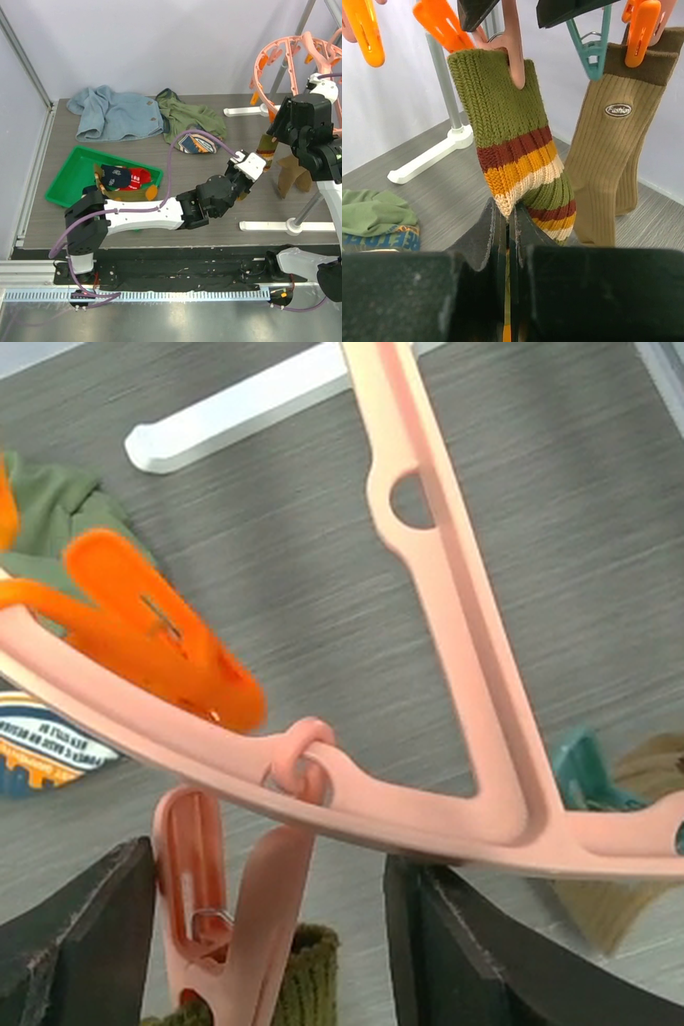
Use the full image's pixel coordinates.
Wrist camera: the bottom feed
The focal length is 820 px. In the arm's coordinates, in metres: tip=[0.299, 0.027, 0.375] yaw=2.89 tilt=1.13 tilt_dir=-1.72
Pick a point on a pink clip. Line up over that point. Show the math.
Pink clip: pixel (233, 960)
Going straight down, the gripper lands at: (272, 869)
Error right in the picture ≈ -0.008 m
Error up in the picture ≈ -0.017 m
Picture right, in the arm's axes = (cos(yaw), sin(yaw)) = (cos(2.89), sin(2.89)) = (-0.969, 0.249)
Picture up, in the arm's axes = (-sin(yaw), cos(yaw)) = (-0.249, -0.969)
Move = error right × picture right + error up × picture up = -0.008 × (-0.969, 0.249) + (-0.017) × (-0.249, -0.969) = (0.012, 0.014) m
New position = tip + move = (0.299, 0.027) + (0.012, 0.014) = (0.311, 0.041) m
Length of the move = √(0.012² + 0.014²) = 0.018 m
Lined up before moving (within 0.02 m)? 0.018 < 0.02, so yes
